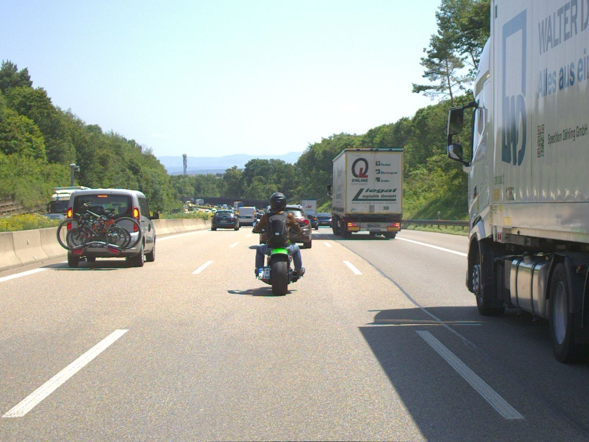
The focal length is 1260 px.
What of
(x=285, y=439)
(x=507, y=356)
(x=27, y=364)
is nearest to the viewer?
(x=285, y=439)

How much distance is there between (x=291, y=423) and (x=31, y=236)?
23050 millimetres

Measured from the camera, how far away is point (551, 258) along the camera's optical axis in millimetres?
15215

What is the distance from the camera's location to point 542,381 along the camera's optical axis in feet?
35.6

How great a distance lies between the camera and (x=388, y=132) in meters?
54.5

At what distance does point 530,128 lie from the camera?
13.7 meters

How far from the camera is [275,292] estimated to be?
20726mm

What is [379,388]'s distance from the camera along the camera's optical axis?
10.3 metres

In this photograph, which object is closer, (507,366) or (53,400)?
(53,400)

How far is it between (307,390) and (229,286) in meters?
12.3

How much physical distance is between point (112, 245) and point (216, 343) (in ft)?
47.5

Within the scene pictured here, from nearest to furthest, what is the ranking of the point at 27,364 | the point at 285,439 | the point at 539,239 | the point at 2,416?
the point at 285,439, the point at 2,416, the point at 27,364, the point at 539,239

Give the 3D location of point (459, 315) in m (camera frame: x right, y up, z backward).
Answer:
(2.22, -1.27, -16.98)

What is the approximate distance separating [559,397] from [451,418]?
145 centimetres

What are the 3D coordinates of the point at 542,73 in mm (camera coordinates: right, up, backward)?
(2557, 1504, -12986)

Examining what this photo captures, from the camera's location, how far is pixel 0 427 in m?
8.43

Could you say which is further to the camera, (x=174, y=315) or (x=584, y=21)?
(x=174, y=315)

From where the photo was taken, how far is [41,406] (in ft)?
30.6

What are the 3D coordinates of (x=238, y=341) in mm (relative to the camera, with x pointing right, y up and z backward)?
(-606, -1294, -13609)

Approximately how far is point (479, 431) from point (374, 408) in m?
1.11

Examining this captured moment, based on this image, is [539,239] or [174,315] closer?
[539,239]

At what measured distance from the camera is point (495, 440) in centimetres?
811

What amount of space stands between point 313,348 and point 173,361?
1681 millimetres
